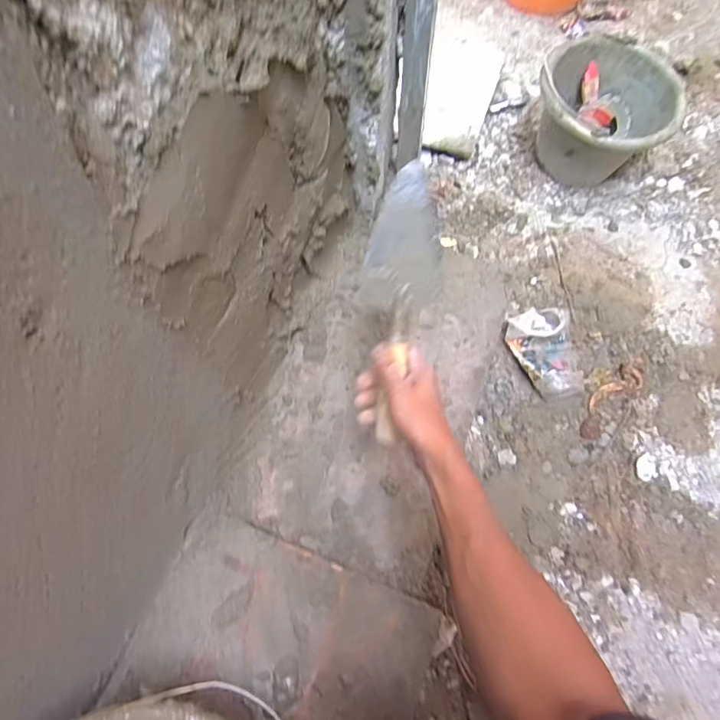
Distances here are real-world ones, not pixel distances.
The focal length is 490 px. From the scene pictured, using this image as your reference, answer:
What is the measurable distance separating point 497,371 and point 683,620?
409 millimetres

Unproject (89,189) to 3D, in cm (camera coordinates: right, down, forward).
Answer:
(-17.5, -11.0, 31.7)

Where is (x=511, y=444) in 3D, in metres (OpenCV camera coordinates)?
(0.228, 0.128, 0.741)

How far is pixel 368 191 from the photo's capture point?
2.629ft

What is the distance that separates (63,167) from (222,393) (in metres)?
0.348

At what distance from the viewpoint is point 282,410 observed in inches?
28.97

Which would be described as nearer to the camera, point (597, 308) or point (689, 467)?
point (689, 467)

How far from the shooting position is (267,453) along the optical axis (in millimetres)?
709

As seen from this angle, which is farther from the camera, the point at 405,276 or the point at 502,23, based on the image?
the point at 502,23

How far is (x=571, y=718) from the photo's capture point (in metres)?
0.348

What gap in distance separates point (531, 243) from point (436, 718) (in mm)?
731

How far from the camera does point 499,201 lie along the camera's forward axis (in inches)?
35.32

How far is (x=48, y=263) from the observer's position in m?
0.304

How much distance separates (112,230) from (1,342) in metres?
0.103

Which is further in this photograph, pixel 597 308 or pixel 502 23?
pixel 502 23

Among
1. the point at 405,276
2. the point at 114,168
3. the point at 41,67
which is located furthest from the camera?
the point at 405,276

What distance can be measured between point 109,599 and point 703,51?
1504mm

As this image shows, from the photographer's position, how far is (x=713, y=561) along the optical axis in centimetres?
67.7

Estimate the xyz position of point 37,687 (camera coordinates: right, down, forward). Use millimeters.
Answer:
(-288, 292, 439)

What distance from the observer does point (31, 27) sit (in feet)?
0.851

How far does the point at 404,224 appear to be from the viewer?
1.789 ft

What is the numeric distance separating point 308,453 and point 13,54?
0.555 metres

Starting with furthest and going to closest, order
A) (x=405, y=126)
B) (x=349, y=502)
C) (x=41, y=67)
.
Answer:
(x=405, y=126) > (x=349, y=502) > (x=41, y=67)
